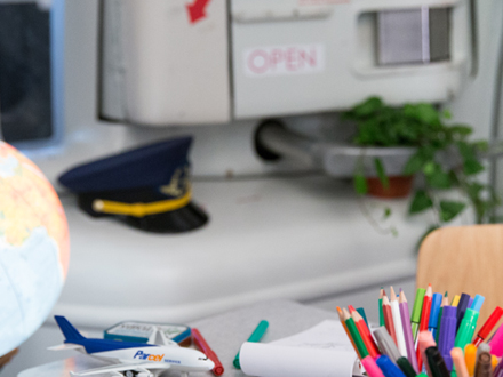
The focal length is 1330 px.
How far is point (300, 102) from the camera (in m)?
2.16
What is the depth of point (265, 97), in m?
2.13
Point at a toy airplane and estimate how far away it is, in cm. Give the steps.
Position in the image: (133, 357)
Endpoints: (50, 347), (212, 368)
Size in the image = sqrt((212 - 50)^2 + (368 - 347)^2) = 163 px
Actual size: about 16.1 cm
Depth = focal length * actual size / size in the image = 1330 * 16.1 / 163 = 131.4 cm
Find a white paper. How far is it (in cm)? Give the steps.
Position in the image: (309, 360)
Endpoints: (239, 353), (361, 366)
Size in the image = sqrt((361 - 239)^2 + (366 - 353)^2) = 123 px
Actual size: about 12.0 cm
Depth = focal length * actual size / size in the image = 1330 * 12.0 / 123 = 129.8 cm
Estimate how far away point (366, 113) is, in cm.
218.0
